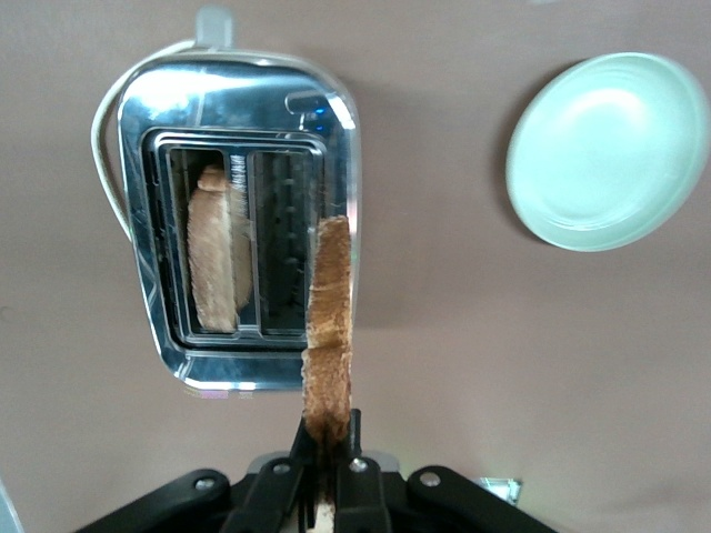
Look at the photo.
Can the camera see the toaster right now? yep
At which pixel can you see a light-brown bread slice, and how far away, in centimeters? (330, 334), 13.9 cm
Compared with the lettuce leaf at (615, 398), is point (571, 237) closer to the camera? The camera can't see the lettuce leaf from here.
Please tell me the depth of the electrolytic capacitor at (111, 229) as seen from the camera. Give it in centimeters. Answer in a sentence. No electrolytic capacitor in view, so I can't say.
